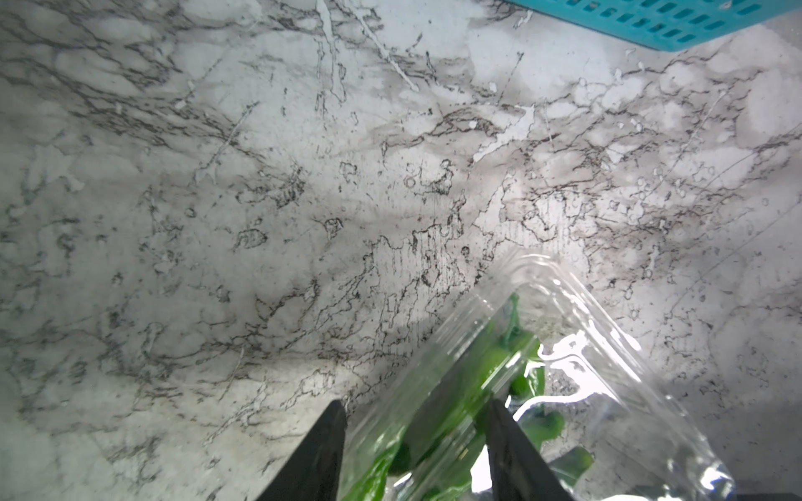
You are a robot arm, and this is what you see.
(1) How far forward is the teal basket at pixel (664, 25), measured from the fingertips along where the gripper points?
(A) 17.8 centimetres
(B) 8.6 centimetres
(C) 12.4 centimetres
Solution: (C)
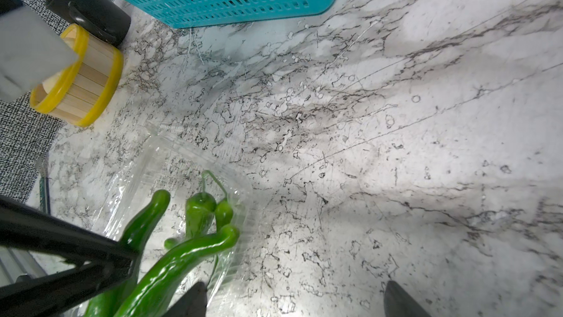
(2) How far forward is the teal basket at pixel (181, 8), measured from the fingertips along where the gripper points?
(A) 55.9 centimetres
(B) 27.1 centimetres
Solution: (B)
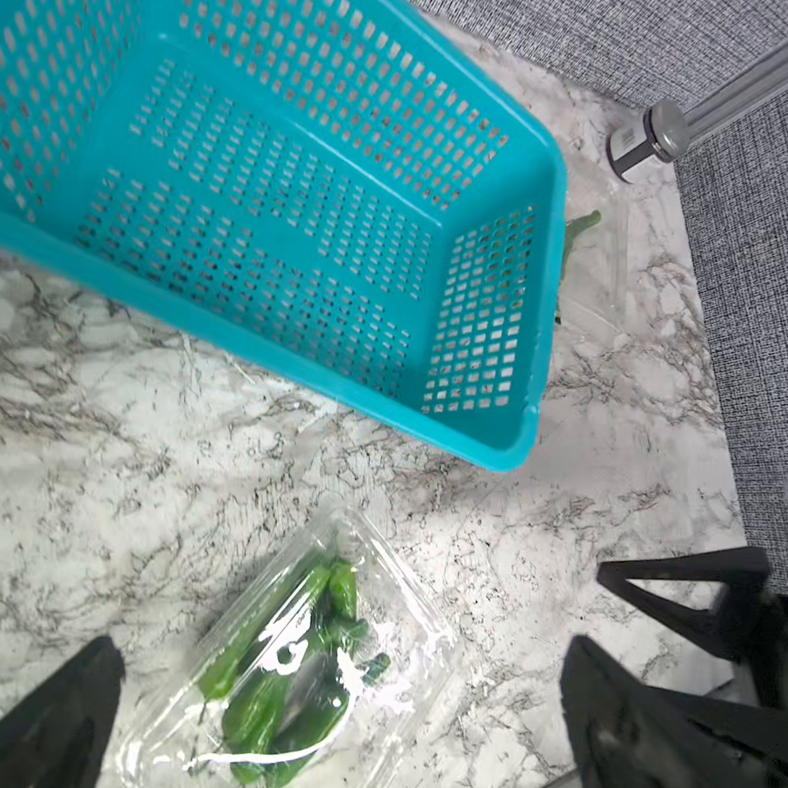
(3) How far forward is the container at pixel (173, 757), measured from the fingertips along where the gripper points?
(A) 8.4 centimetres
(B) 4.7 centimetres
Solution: (A)
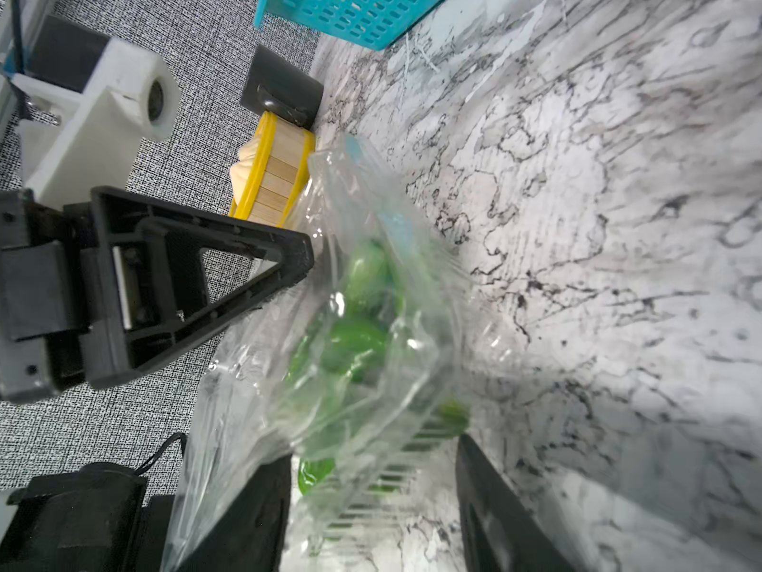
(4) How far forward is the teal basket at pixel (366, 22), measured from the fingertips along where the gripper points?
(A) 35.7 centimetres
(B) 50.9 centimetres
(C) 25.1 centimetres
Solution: (C)
